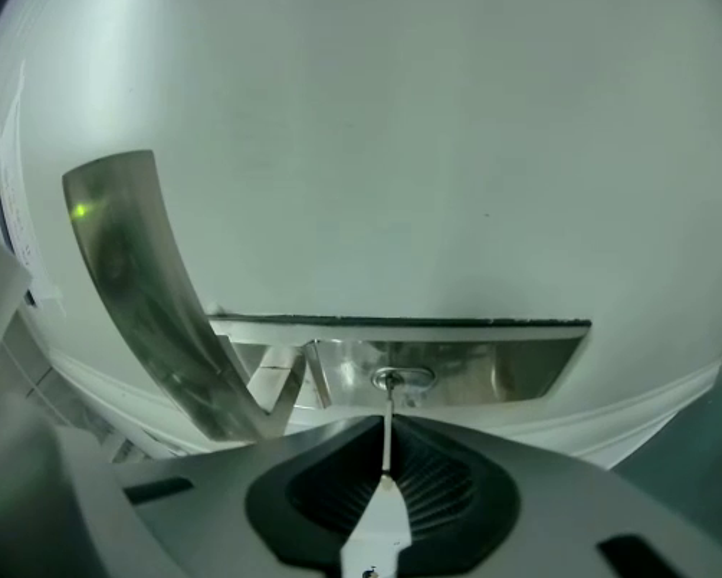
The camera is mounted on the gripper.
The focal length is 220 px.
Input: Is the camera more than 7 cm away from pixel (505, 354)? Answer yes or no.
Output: yes
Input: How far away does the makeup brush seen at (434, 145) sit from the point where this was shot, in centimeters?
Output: I'd need a view that shows the makeup brush, and this one doesn't.
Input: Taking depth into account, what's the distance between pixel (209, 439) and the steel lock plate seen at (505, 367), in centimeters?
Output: Just about 17.2 cm.
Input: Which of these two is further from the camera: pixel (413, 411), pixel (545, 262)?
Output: Pixel (413, 411) is farther.
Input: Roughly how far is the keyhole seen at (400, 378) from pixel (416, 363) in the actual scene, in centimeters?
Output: approx 1.6 cm
